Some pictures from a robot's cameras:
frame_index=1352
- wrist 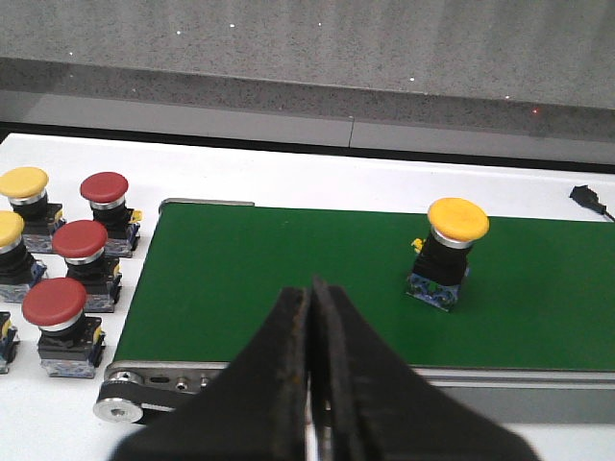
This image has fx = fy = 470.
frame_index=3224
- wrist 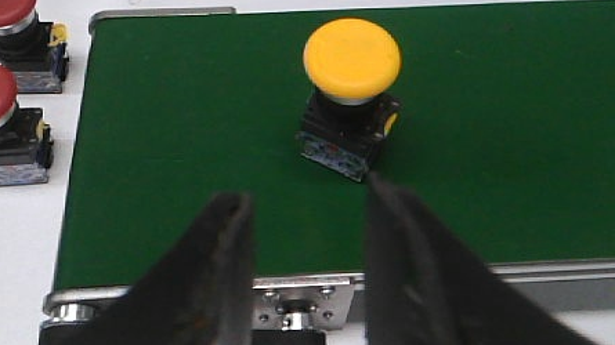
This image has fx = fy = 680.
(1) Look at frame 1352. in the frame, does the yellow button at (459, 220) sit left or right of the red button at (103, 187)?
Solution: right
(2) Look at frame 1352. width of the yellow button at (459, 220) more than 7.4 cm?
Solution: No
